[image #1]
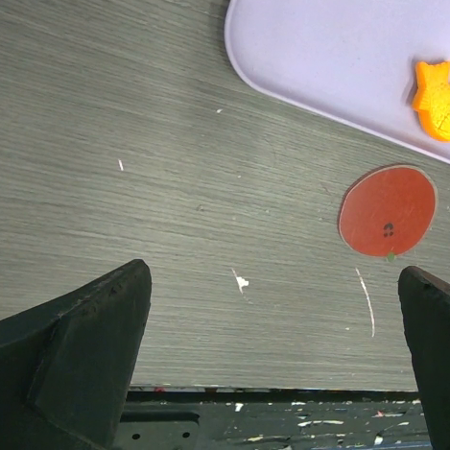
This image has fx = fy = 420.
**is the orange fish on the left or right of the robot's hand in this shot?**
right

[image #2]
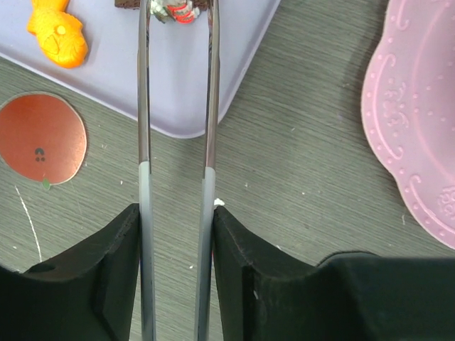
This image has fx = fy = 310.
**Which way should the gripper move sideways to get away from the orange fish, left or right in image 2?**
right

